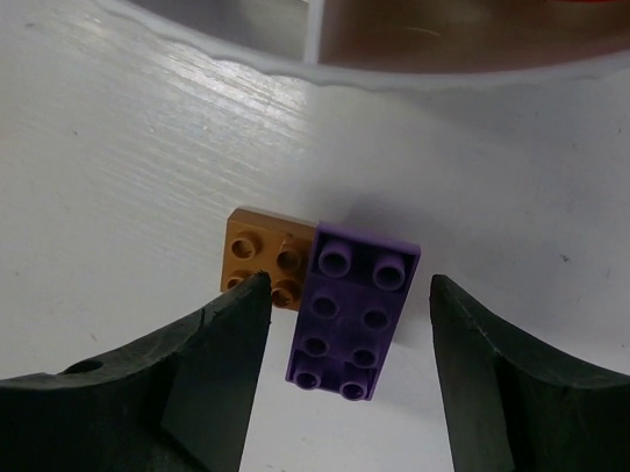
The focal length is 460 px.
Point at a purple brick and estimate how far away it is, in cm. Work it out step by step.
Position in the image: (359, 272)
Edges: (301, 302), (395, 325)
Size in pixels = sqrt((395 - 301)^2 + (325 - 302)^2) = 97 px
Physical size ≈ 3.0 cm
Distance from the camera = focal length * physical size / size in pixels = 460 * 3.0 / 97 = 14.2 cm
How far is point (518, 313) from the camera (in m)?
0.172
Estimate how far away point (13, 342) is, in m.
0.202
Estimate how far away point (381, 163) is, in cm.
15.1
